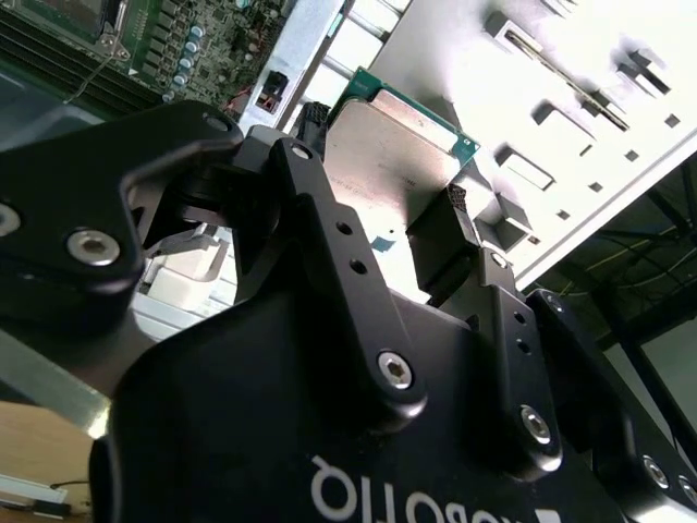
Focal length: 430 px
What's the as-the-crow-flies distance from the spot at pixel 371,108 to the spot at pixel 399,467 (meters)? A rough figure will do. Tell me briefly. -> About 0.11 m, straight-line.
Depth of the cpu located at 387,147 from the viewer (meters)? A rough figure will do. Tell me briefly. -> Maybe 0.15 m.
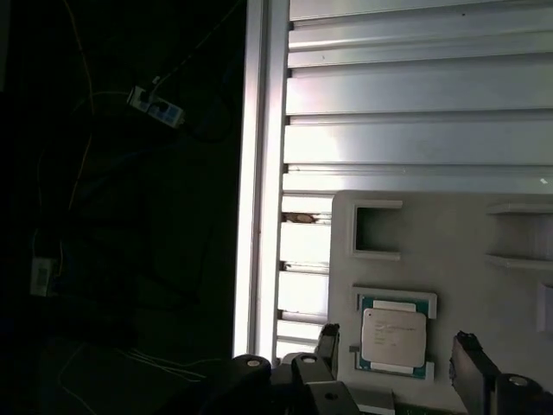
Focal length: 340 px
What's the as-the-crow-flies distance from the tray located at 458,234 to the CPU located at 393,335 (meters)? A rough figure will do. Tell me briefly. -> About 0.08 m, straight-line.
Depth of the tray located at 458,234 from the viewer (meters)? A rough figure will do. Tell me briefly. -> Maybe 0.24 m.
